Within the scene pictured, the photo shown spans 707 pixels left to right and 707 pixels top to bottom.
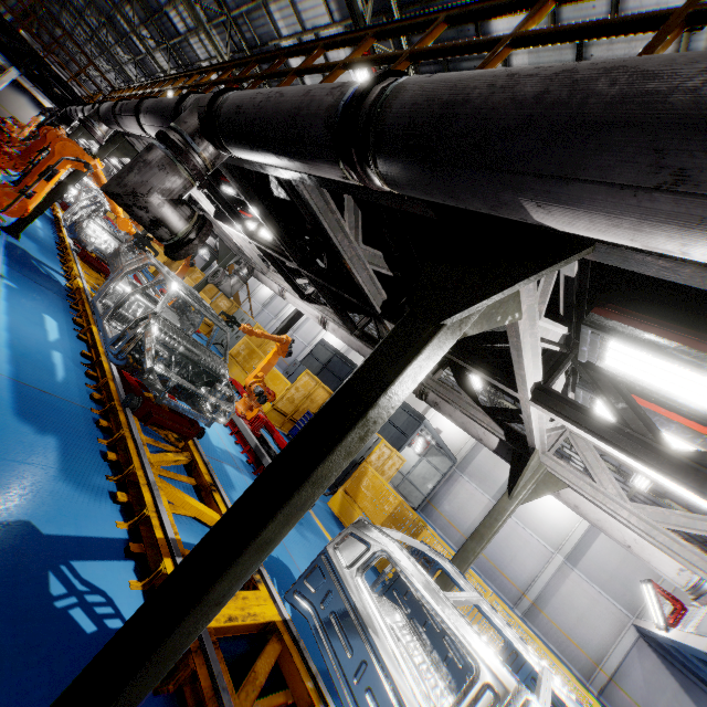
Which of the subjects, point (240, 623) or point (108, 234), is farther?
point (108, 234)

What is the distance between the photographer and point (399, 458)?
35.4 feet

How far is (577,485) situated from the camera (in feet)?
14.2

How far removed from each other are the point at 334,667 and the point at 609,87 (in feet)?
9.19

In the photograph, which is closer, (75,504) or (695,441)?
(695,441)

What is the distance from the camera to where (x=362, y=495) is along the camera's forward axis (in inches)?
357

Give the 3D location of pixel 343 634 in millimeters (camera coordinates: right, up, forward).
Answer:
(-61, -1622, 2039)

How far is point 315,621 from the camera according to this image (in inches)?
84.2

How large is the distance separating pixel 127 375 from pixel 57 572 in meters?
3.53

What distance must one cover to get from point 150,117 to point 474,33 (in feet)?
20.7

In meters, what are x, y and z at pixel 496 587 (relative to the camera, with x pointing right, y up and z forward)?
(8.68, -14.18, 21.45)

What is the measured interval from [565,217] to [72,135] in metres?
18.3

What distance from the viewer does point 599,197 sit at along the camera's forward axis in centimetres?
103

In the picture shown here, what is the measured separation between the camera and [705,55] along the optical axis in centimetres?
88

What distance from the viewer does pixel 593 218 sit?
3.57 feet

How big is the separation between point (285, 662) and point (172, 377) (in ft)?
11.6

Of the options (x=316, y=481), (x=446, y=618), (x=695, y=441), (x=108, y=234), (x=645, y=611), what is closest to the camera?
(x=316, y=481)

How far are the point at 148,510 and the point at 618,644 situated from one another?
25.0m

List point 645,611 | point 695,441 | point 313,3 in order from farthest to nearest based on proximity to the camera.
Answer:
point 645,611 > point 313,3 > point 695,441

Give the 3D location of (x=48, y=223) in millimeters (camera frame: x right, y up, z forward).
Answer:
(-10240, 4352, 11852)

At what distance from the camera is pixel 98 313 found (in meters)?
6.05

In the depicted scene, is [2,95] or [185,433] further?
[2,95]

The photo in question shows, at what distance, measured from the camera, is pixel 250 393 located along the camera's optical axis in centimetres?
850
